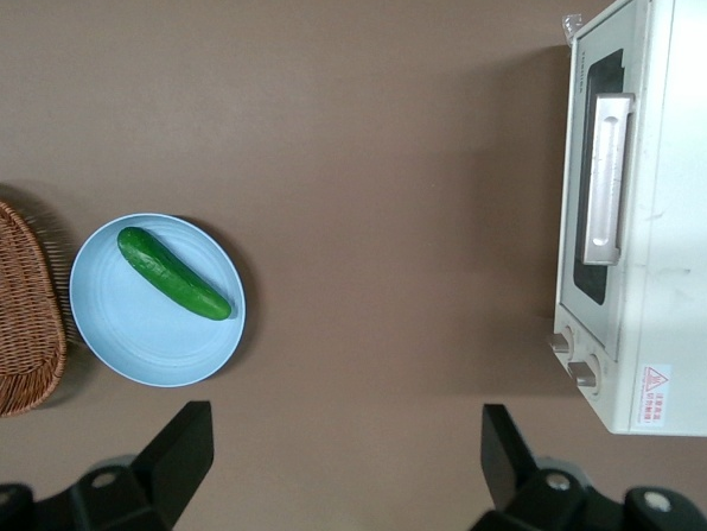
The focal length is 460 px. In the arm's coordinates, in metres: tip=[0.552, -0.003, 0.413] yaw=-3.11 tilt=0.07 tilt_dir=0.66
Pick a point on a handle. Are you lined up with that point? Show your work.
Handle: at (606, 177)
Spot straight below the gripper: (396, 233)
Error right in the picture ~ 0.170 m
Error up in the picture ~ 0.068 m
Picture right, in the arm's axes = (cos(yaw), sin(yaw)) = (cos(-3.11), sin(-3.11)) = (-1.000, -0.032)
Picture up, in the arm's axes = (-sin(yaw), cos(yaw)) = (0.032, -1.000)
Move = error right * picture right + error up * picture up = 0.170 * (-1.000, -0.032) + 0.068 * (0.032, -1.000) = (-0.168, -0.073) m
Target = tip + move = (0.552, -0.003) + (-0.168, -0.073) = (0.384, -0.076) m
Distance to move = sqrt((-0.168)**2 + (-0.073)**2) = 0.183 m
Lined up (within 0.02 m)? 0.183 >= 0.02, so no
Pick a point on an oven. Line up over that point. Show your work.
Oven: at (699, 198)
Spot straight below the gripper: (396, 233)
Error right in the picture ~ 0.231 m
Error up in the picture ~ 0.052 m
Picture right, in the arm's axes = (cos(yaw), sin(yaw)) = (cos(-3.11), sin(-3.11)) = (-1.000, -0.032)
Picture up, in the arm's axes = (-sin(yaw), cos(yaw)) = (0.032, -1.000)
Move = error right * picture right + error up * picture up = 0.231 * (-1.000, -0.032) + 0.052 * (0.032, -1.000) = (-0.229, -0.059) m
Target = tip + move = (0.552, -0.003) + (-0.229, -0.059) = (0.323, -0.062) m
Distance to move = sqrt((-0.229)**2 + (-0.059)**2) = 0.236 m
Already lined up (within 0.02 m)? 0.236 >= 0.02, so no
